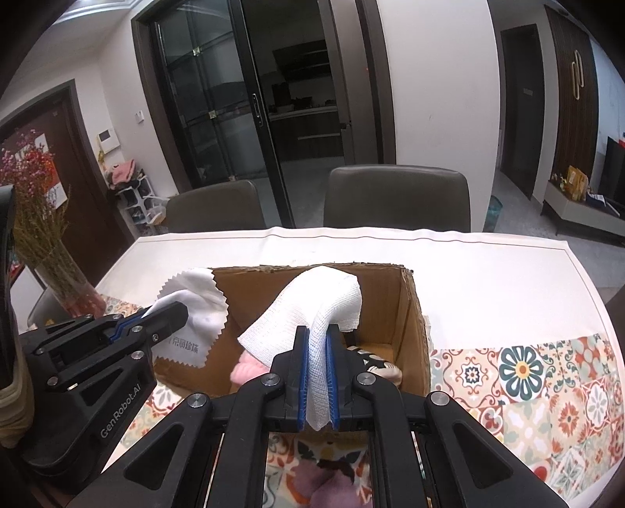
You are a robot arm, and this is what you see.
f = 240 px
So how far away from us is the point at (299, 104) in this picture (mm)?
Roughly 2845 mm.

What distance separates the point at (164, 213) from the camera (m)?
The camera is 1.546 m from the point at (164, 213).

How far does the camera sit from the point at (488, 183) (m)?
Around 1.062 m.

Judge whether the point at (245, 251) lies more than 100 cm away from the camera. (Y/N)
N

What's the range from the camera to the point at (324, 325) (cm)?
The camera is 12.5 cm from the point at (324, 325).

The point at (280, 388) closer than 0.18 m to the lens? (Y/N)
Y

